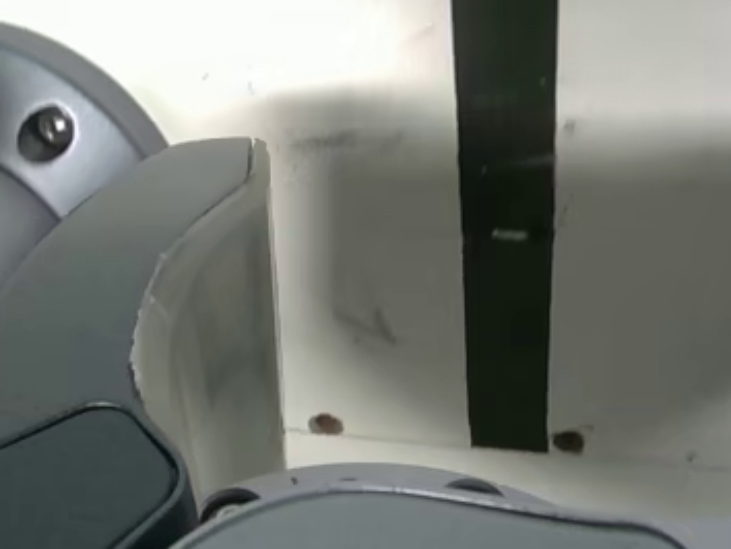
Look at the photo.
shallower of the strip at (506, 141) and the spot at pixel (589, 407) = the strip at (506, 141)
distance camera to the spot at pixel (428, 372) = 21.5 cm
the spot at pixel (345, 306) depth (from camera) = 20.7 cm
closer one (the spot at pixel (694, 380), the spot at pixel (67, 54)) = the spot at pixel (67, 54)
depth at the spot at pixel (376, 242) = 19.4 cm
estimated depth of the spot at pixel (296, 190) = 18.9 cm
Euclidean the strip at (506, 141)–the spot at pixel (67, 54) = 9.9 cm
